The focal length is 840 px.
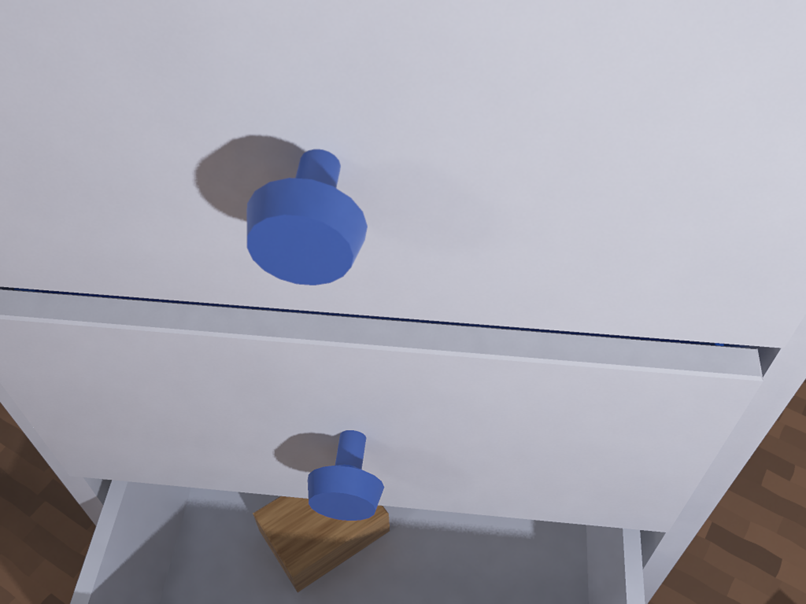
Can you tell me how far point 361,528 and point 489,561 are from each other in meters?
0.08

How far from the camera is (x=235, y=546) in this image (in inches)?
19.38

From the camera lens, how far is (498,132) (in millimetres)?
189

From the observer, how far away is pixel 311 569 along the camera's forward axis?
0.46m

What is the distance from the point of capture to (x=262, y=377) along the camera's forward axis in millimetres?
286

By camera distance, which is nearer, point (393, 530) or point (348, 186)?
point (348, 186)

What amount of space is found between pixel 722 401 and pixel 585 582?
0.806ft

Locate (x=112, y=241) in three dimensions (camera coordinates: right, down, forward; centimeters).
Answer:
(-8.2, -1.7, 23.5)

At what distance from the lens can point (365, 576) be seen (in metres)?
0.48

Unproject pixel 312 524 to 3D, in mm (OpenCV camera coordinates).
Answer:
(-51, 125, 471)

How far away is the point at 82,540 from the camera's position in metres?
0.51

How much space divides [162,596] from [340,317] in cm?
28.5

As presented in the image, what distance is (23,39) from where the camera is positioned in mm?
182

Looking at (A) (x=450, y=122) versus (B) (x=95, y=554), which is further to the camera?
(B) (x=95, y=554)

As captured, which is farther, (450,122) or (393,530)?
(393,530)

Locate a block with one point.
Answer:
[314, 537]

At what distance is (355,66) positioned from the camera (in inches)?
7.04

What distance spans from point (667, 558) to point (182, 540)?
0.27 meters
